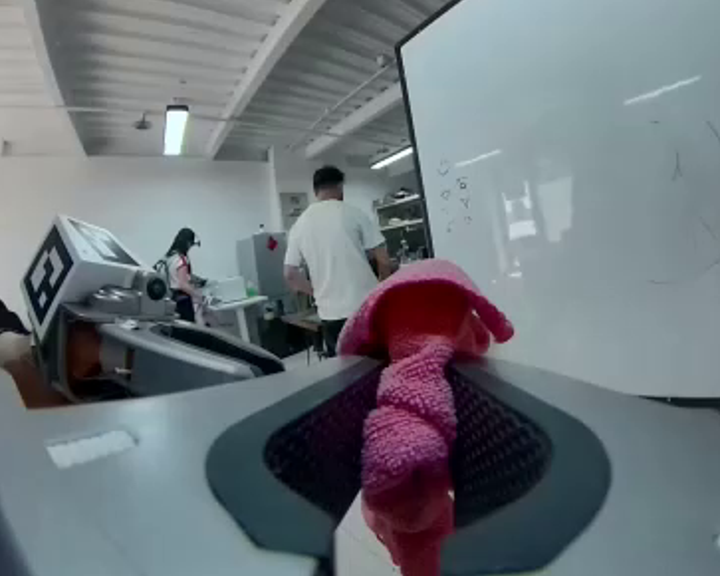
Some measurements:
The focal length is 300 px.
**What distance separates point 217,290 from the camera?**
About 321 cm

**I want to know how far point 352,74 is from the camera.**
About 241 cm

**How much distance separates the camera from point 324,241?**
About 168 cm

**Is the camera more than 90 cm away from point 385,64? Reply YES or NO.**
YES

